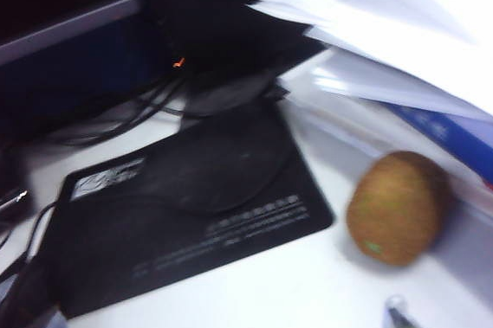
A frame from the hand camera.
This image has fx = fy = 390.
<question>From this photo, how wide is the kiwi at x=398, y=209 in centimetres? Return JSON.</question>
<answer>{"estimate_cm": 5.3}</answer>
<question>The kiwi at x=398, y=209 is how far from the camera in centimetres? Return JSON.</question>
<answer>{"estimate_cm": 22.6}</answer>
